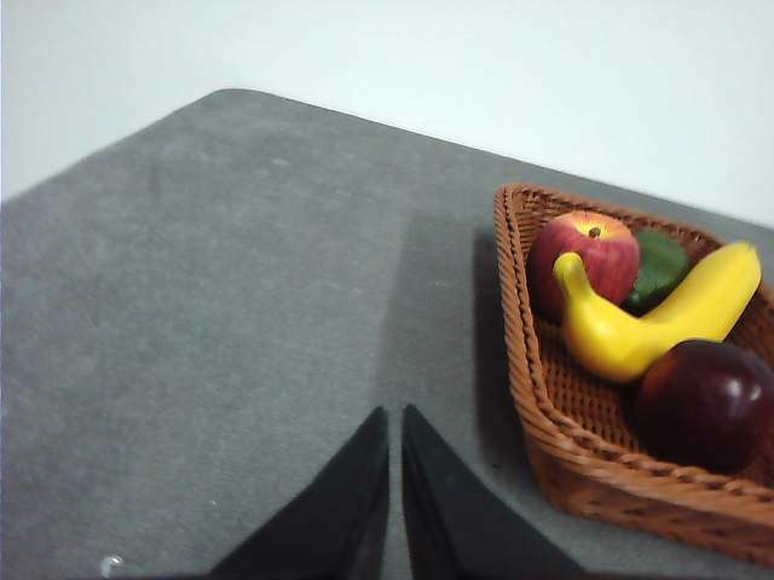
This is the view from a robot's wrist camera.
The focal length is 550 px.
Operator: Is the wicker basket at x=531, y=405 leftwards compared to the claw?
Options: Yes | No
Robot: No
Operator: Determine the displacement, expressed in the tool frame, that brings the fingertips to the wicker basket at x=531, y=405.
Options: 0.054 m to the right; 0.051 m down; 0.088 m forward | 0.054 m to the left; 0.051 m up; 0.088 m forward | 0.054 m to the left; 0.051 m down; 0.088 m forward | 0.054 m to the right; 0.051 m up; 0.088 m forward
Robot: 0.054 m to the right; 0.051 m down; 0.088 m forward
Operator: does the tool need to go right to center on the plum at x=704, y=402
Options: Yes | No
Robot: Yes
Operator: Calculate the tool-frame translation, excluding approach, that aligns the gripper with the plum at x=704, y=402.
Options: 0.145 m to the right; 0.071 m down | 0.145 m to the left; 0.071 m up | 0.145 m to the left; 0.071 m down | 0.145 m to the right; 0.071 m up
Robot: 0.145 m to the right; 0.071 m down
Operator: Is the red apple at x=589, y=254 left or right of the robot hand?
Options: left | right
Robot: right
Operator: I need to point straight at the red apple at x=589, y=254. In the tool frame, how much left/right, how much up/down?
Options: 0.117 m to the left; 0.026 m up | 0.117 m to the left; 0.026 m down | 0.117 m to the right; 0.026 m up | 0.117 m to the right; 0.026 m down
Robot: 0.117 m to the right; 0.026 m down
